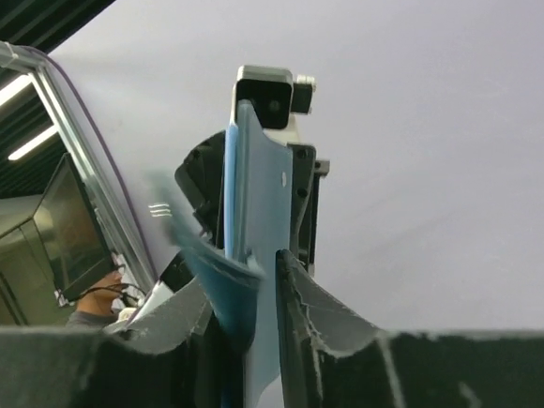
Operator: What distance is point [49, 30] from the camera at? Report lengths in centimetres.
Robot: 225.3
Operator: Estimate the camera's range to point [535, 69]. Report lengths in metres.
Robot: 0.616
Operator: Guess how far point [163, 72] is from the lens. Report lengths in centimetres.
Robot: 73.7
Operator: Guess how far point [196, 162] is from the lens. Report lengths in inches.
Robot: 14.9
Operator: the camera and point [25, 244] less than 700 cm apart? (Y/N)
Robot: Y
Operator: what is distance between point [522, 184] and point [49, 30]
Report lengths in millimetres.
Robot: 2499
